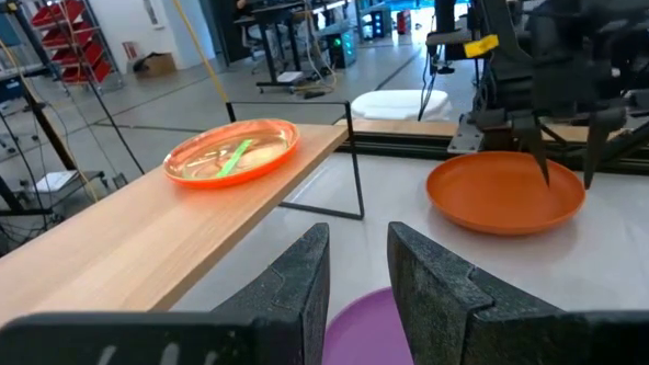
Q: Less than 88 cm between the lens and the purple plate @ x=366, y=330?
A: Yes.
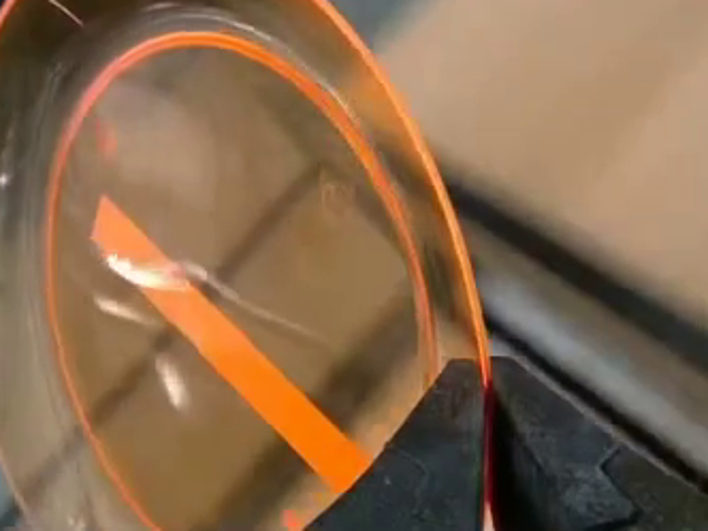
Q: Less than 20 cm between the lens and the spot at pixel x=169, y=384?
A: Yes.
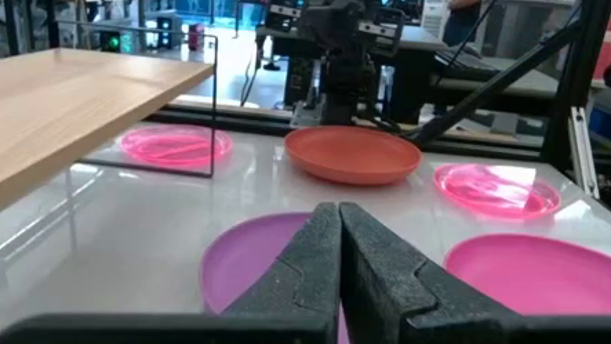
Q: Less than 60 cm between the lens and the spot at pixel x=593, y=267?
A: Yes.
